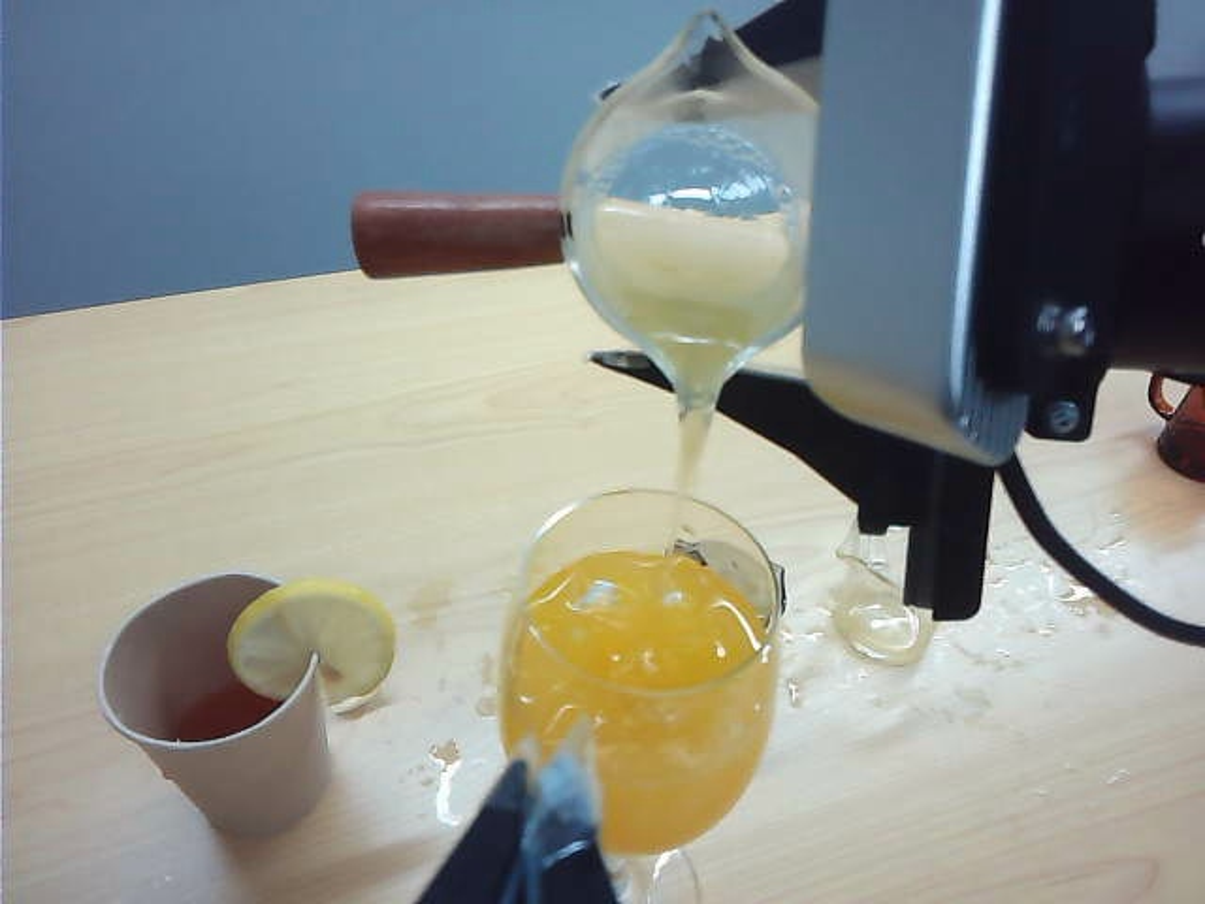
If the gripper always grabs whichever remaining object is closest to the camera, would it grab the cup later than the reddish-brown stub handle?
Answer:
Yes
If the photo were rotated 90 degrees clockwise, which would be further right: the cup or the reddish-brown stub handle?
Answer:
The reddish-brown stub handle
Which way does the reddish-brown stub handle travel if it's shoved inward, toward the photo's middle, left or right?
Answer:
Right
